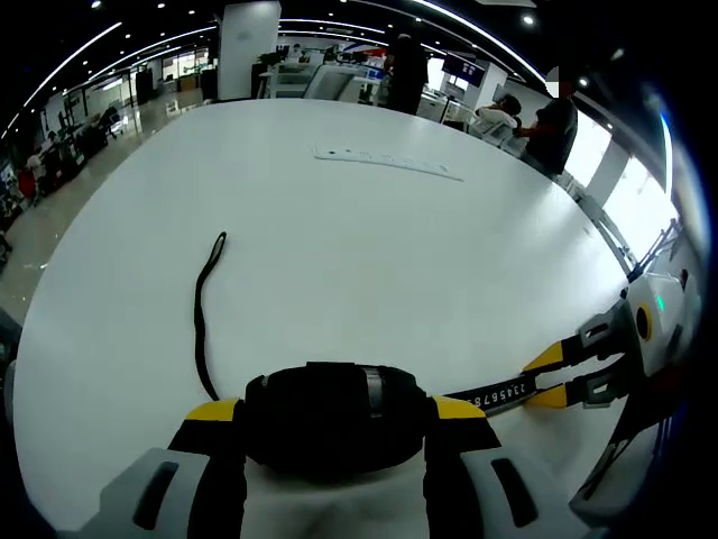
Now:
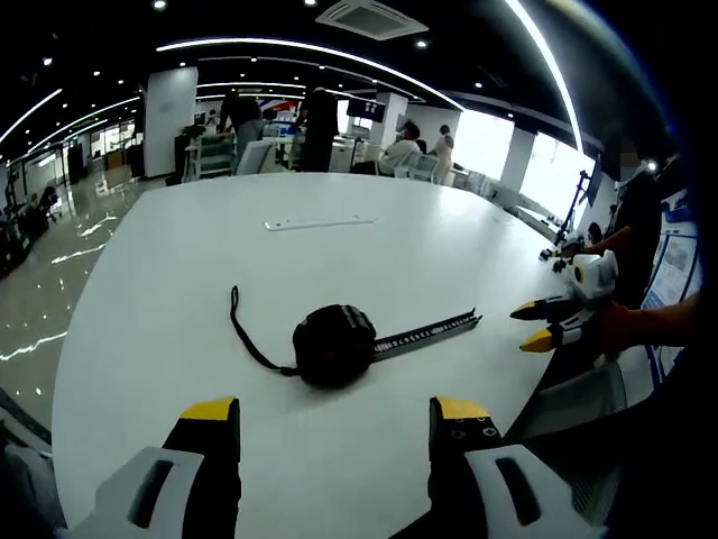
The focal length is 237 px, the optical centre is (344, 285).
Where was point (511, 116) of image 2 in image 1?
[610, 127]
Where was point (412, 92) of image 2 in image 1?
[512, 68]
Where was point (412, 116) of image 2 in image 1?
[510, 91]
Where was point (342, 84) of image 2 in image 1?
[439, 42]
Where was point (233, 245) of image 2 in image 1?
[253, 170]
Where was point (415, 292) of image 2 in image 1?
[494, 305]
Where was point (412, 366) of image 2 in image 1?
hidden
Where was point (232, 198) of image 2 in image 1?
[284, 118]
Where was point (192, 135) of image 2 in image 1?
[269, 62]
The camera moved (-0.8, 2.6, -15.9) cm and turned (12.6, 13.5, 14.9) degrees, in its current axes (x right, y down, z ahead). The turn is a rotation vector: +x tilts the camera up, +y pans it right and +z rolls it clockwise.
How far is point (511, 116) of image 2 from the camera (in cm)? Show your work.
Same point in image 1: (610, 127)
Lens distortion: too large to triangulate
Depth by eye ≈ 328.6 cm
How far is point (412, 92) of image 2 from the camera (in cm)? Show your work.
Same point in image 1: (512, 68)
Lens distortion: too large to triangulate
Depth by eye ≈ 463.1 cm
